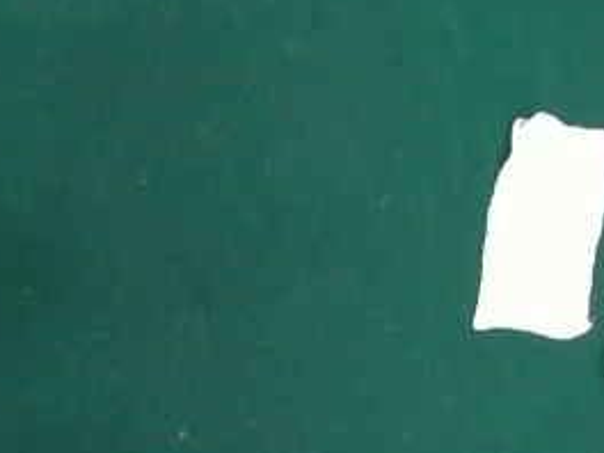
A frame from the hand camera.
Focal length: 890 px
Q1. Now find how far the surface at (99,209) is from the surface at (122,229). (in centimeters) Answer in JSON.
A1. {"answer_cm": 0.8}

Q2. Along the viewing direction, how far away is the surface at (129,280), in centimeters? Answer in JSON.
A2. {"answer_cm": 22.1}

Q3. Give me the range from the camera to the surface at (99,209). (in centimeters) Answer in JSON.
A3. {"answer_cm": 21.6}

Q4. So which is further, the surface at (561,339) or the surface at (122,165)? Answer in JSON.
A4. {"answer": "surface at (561,339)"}

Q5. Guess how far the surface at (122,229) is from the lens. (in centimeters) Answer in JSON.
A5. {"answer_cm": 21.9}

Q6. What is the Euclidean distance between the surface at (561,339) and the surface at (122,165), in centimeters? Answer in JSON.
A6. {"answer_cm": 16.9}

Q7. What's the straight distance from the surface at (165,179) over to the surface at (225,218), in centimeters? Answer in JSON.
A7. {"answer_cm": 2.0}

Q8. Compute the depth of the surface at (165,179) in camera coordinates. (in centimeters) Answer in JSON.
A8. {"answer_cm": 22.4}

